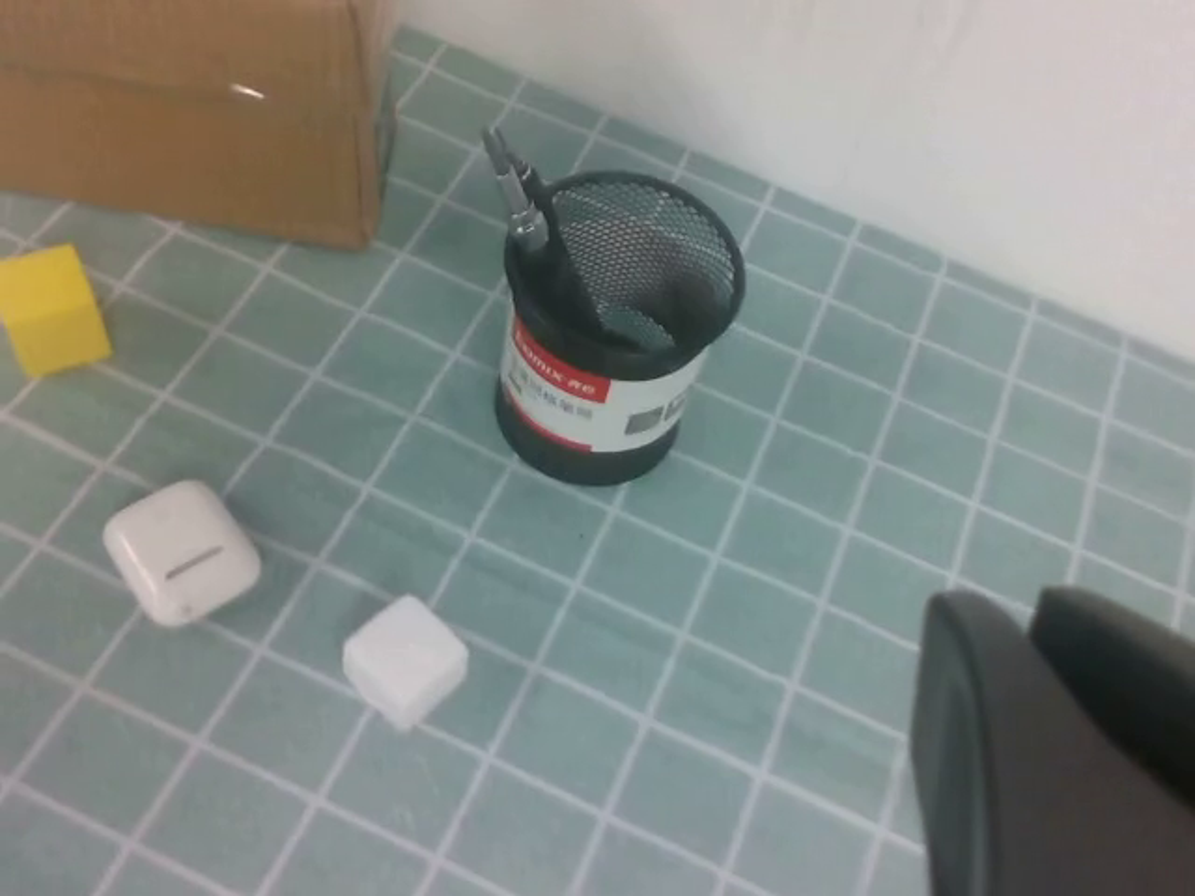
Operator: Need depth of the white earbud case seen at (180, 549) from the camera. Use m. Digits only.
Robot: 0.448
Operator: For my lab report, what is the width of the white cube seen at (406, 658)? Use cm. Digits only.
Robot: 4.4
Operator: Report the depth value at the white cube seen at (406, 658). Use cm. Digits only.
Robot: 44.6
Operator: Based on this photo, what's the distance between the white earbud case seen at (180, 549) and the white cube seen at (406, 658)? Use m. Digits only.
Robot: 0.099
